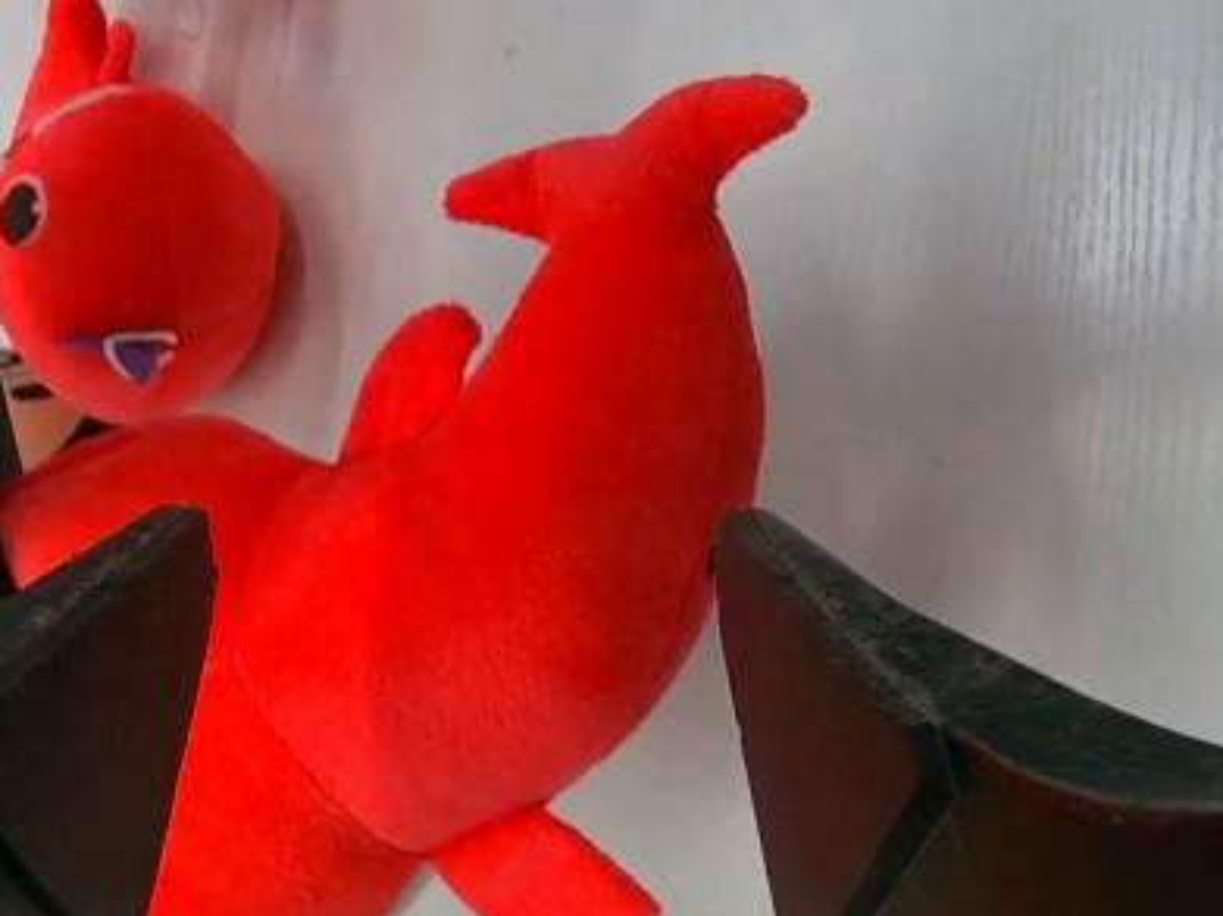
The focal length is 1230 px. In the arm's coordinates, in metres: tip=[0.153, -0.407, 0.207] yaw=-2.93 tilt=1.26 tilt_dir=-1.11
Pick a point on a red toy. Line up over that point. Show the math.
Red toy: at (129, 226)
Where the gripper would land: (692, 573)
Gap right in the image ≈ -0.218 m
Gap up in the image ≈ 0.133 m
Image right, in the arm's axes = (cos(yaw), sin(yaw)) = (cos(-2.93), sin(-2.93)) = (-0.978, -0.210)
Image up, in the arm's axes = (-sin(yaw), cos(yaw)) = (0.210, -0.978)
Move = gap right × image right + gap up × image up = -0.218 × (-0.978, -0.210) + 0.133 × (0.210, -0.978) = (0.241, -0.084) m
Goal = tip + move = (0.153, -0.407) + (0.241, -0.084) = (0.394, -0.491) m
Distance to move = √(0.241² + (-0.084)²) = 0.255 m
Already lined up (within 0.02 m)? 0.255 ≥ 0.02, so no
